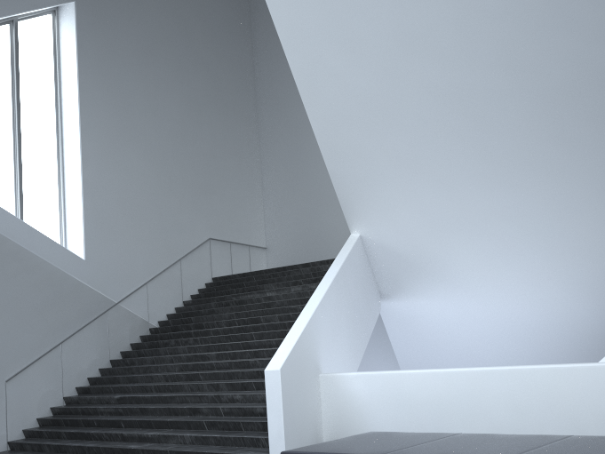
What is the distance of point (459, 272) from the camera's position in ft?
49.8

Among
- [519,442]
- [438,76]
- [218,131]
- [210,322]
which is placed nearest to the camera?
[519,442]

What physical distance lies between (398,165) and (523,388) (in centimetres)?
502

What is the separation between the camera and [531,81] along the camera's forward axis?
10.7 m

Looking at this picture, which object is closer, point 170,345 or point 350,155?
point 350,155

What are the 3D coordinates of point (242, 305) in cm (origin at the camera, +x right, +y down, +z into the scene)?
(-135, 178, 1788)

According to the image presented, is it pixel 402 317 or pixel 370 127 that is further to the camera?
pixel 402 317

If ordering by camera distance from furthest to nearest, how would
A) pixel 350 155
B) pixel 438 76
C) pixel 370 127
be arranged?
pixel 350 155 > pixel 370 127 > pixel 438 76

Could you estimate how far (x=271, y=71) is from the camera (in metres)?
25.4

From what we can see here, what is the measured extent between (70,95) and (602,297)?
39.2 ft

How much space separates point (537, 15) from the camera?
32.2 feet

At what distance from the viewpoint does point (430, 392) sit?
10746 mm

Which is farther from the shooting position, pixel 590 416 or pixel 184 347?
pixel 184 347

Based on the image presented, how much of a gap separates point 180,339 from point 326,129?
6010 millimetres

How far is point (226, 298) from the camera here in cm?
1932

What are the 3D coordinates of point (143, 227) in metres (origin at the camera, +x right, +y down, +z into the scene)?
(-3.86, 0.03, 19.23)

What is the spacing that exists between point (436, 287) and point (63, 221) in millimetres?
8231

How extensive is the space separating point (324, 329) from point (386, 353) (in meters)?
9.42

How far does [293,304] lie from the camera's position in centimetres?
1692

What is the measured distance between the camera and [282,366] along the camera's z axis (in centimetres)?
1044

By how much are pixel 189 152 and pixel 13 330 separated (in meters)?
8.05

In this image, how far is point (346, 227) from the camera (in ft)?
75.3

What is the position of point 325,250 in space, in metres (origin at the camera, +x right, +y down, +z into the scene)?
(0.69, 0.69, 23.39)
